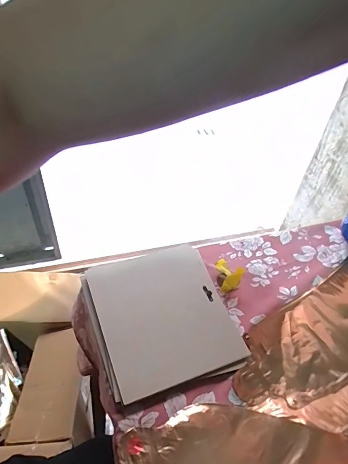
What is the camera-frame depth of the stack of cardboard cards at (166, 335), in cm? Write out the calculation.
Opposite edges: (99, 348), (222, 300)
True span across the line of sight ≈ 18.1 cm
Span in the image = sqrt((222 - 99)^2 + (348 - 300)^2) = 132 px
Focal length ≈ 340 px
Distance from the camera = focal length * true span / span in the image = 340 * 18.1 / 132 = 46.6 cm
